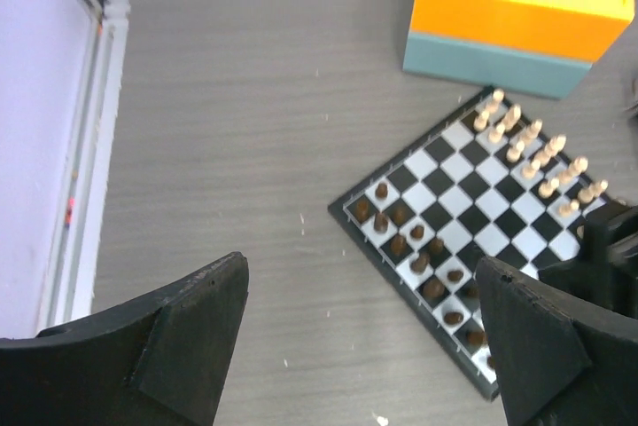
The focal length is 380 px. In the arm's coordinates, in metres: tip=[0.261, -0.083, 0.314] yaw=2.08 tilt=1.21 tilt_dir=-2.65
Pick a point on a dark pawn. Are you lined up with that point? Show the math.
Dark pawn: pixel (382, 221)
Where the gripper would land if lowered vertically: (355, 319)
Offset right in the image ≈ 0.030 m
Offset up in the image ≈ 0.107 m
Image right, in the arm's axes = (cos(yaw), sin(yaw)) = (cos(2.08), sin(2.08)) = (-0.487, 0.873)
Image up, in the arm's axes = (-sin(yaw), cos(yaw)) = (-0.873, -0.487)
Move = offset right · image right + offset up · image up = 0.030 · (-0.487, 0.873) + 0.107 · (-0.873, -0.487) = (-0.108, -0.026) m
Target = tip + move = (0.261, -0.083) + (-0.108, -0.026) = (0.153, -0.109) m
Length of the move = √((-0.108)² + (-0.026)²) = 0.111 m
Lined up (within 0.02 m)? 0.111 ≥ 0.02, so no
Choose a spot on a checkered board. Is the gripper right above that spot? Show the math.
Checkered board: pixel (465, 194)
Where the gripper would land if lowered vertically: (355, 319)
Offset right in the image ≈ 0.134 m
Offset up in the image ≈ 0.146 m
Image right, in the arm's axes = (cos(yaw), sin(yaw)) = (cos(2.08), sin(2.08)) = (-0.487, 0.873)
Image up, in the arm's axes = (-sin(yaw), cos(yaw)) = (-0.873, -0.487)
Move = offset right · image right + offset up · image up = 0.134 · (-0.487, 0.873) + 0.146 · (-0.873, -0.487) = (-0.193, 0.046) m
Target = tip + move = (0.261, -0.083) + (-0.193, 0.046) = (0.068, -0.037) m
Length of the move = √((-0.193)² + 0.046²) = 0.198 m
Lined up (within 0.02 m)? 0.198 ≥ 0.02, so no
